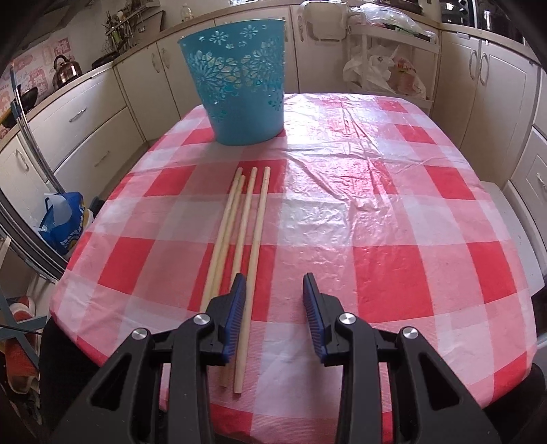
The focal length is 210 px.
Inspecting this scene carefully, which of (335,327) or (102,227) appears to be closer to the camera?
(335,327)

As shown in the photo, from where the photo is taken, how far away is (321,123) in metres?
0.276

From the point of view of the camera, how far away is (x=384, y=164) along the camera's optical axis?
7.97 inches

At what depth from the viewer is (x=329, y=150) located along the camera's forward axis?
22.8cm

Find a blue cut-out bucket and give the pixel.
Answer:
[239,79]

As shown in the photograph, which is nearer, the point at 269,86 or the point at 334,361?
the point at 334,361

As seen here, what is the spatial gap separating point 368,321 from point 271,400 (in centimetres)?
7.3

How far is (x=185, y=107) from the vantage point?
1043mm

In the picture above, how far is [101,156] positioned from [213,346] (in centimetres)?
139.2

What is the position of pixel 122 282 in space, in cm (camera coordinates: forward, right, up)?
(14.2, -13.1, -4.7)

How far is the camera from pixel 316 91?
0.889 m

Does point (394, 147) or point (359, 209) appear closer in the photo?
point (359, 209)

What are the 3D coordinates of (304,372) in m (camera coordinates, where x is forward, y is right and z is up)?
(0.095, 0.016, -0.079)

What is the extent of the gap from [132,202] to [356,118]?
341mm

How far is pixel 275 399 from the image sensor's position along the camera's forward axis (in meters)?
0.086

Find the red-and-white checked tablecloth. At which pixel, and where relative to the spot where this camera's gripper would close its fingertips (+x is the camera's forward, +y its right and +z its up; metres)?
(376, 205), offset (0.038, 0.087, 0.057)

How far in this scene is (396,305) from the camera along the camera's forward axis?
11.2cm

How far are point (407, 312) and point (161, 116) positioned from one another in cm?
151.0

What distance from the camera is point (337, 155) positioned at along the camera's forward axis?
0.220 meters
